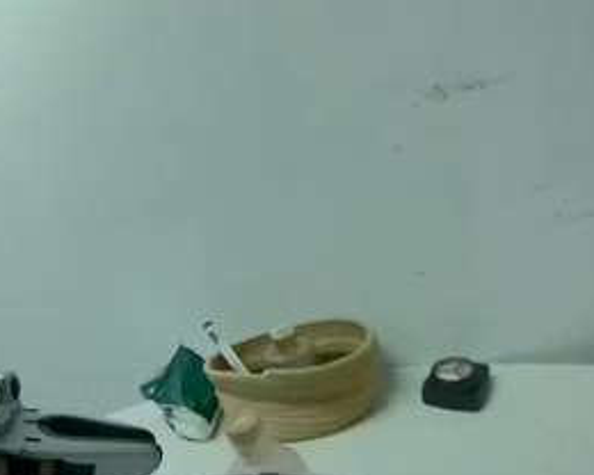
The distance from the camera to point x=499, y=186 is 0.35 meters.
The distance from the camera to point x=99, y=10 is 0.49 meters.
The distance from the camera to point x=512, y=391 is 0.32 meters.
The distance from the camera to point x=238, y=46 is 0.42 meters.
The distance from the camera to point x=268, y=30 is 0.41 meters.
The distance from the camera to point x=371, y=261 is 0.42 meters.
